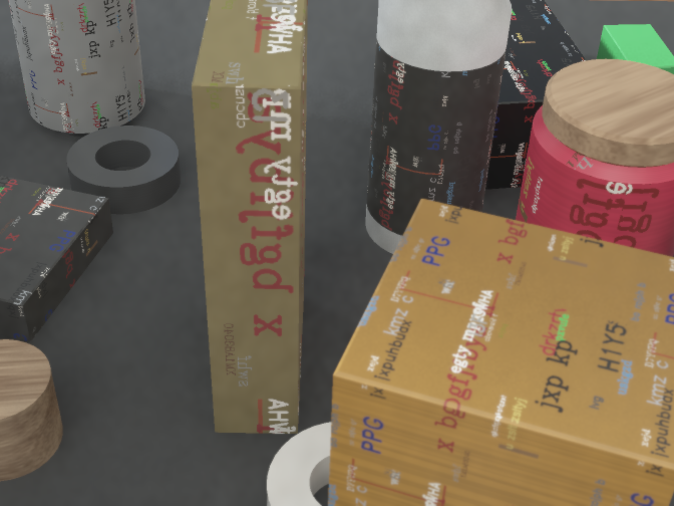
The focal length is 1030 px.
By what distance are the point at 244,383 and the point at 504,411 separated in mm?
251

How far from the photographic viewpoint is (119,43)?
0.626 metres

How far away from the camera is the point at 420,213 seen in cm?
26.4

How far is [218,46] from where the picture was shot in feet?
1.239

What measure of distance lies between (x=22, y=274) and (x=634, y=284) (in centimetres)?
35.2

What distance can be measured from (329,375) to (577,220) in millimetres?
140

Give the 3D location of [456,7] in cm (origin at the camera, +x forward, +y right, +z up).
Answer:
(48.1, 5.6, 11.5)

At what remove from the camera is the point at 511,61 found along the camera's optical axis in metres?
0.625

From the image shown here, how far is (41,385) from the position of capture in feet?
1.448

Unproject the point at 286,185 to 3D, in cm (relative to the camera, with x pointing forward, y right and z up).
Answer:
(38.4, -1.9, 2.5)

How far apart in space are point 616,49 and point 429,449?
1.666 feet

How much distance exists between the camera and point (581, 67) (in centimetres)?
47.7

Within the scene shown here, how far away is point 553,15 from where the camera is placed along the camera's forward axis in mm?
675

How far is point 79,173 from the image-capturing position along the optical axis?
593mm

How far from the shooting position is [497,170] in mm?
617

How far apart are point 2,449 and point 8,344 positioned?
0.156 feet

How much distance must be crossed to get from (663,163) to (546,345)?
0.239 meters

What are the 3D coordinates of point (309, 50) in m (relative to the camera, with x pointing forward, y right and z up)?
(0.753, -0.020, 0.147)
